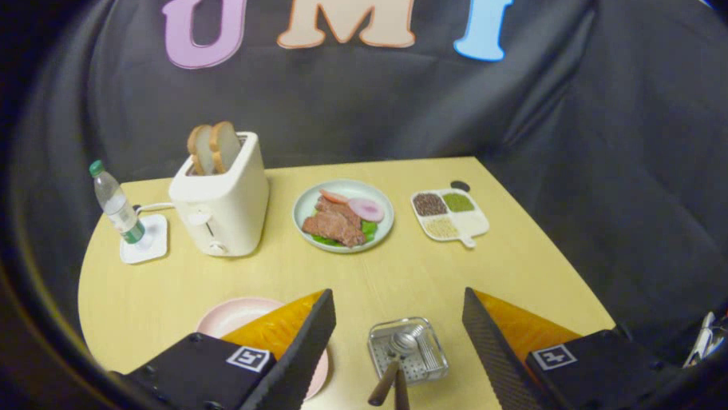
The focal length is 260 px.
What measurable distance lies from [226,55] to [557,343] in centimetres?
79.8

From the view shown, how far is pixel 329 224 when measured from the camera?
0.478 m

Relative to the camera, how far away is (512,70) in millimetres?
606

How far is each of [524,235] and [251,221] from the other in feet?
1.910

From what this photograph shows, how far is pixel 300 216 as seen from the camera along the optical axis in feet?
1.711

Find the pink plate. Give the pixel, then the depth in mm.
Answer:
(233, 312), 331 mm

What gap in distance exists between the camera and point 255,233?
1.467 ft

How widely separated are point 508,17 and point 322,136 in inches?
27.71

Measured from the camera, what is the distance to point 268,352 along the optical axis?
0.241 feet

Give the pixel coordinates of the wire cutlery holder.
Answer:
(408, 349)

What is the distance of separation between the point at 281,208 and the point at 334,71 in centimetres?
41.7

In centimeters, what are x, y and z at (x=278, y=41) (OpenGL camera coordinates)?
(-23.5, 45.7, -50.9)

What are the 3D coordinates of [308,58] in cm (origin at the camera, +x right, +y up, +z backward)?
(-15.8, 42.0, -56.1)

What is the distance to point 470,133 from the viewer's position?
76.4 cm

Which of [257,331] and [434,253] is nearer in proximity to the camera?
[257,331]

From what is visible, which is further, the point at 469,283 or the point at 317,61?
the point at 317,61

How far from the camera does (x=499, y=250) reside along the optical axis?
490 mm

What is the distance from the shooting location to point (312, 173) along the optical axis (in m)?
0.665

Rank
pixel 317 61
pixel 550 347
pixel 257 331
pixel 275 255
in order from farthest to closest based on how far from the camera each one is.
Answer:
1. pixel 317 61
2. pixel 275 255
3. pixel 257 331
4. pixel 550 347
